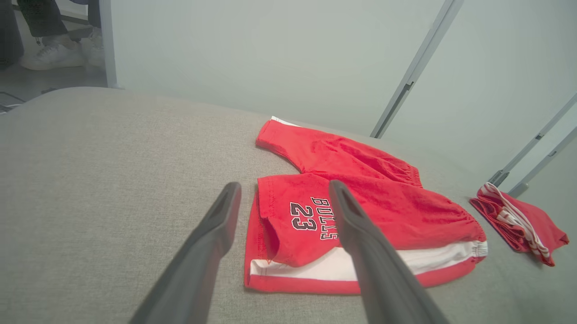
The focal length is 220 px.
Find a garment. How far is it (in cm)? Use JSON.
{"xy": [297, 260], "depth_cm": 20.2}
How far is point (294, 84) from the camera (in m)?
0.77
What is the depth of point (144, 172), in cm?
24.9
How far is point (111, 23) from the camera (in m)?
0.59
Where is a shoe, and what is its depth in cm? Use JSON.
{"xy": [57, 56], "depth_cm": 122.2}
